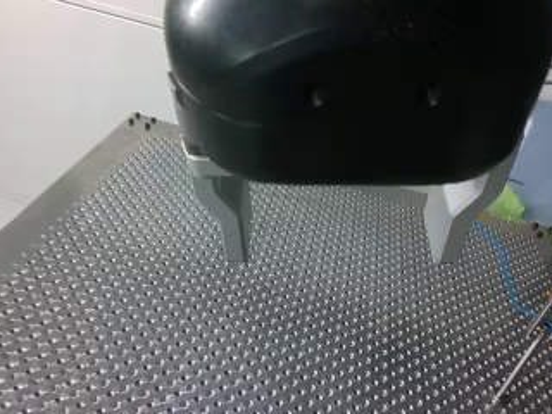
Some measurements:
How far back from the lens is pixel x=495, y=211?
approx. 100.5 cm
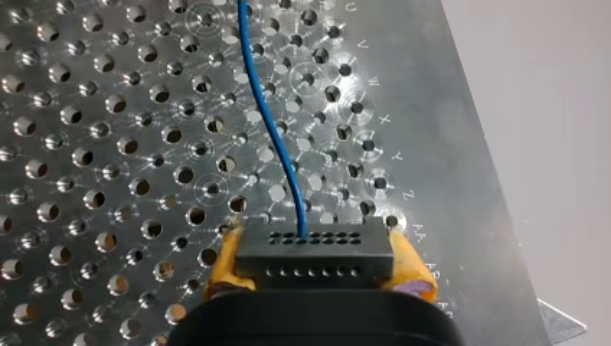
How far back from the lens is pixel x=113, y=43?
approx. 20.4 cm
